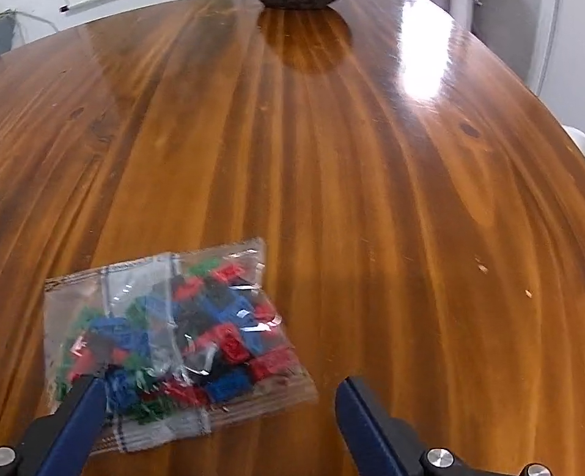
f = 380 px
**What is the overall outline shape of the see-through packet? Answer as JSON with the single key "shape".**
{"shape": "rectangular"}

**what depth is the wooden table @ x=404, y=216 at
Measure in m. Digits only.**
0.200

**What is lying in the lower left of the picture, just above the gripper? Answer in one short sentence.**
It is a clear plastic bag filled with small colourful pieces.

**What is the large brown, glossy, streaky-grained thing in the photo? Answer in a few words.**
A polished wooden table

